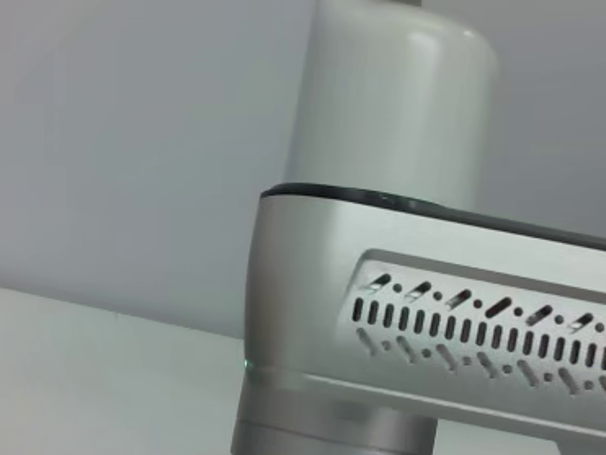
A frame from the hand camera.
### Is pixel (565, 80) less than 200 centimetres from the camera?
Yep.

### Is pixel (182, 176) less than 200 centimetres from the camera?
Yep.

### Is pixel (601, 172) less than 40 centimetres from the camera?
Nope.

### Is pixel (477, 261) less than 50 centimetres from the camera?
Yep.

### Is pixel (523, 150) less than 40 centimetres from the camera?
Nope.

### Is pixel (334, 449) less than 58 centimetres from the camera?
Yep.

